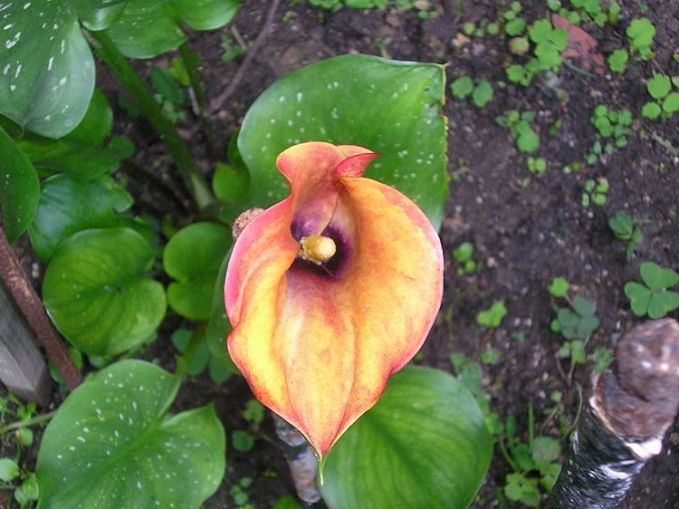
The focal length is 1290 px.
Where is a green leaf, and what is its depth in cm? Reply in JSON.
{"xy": [354, 120], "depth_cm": 54.6}
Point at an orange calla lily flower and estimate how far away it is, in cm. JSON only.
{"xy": [330, 291], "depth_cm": 47.7}
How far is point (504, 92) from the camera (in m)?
0.660
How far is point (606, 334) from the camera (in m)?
0.628
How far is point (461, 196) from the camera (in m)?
0.651
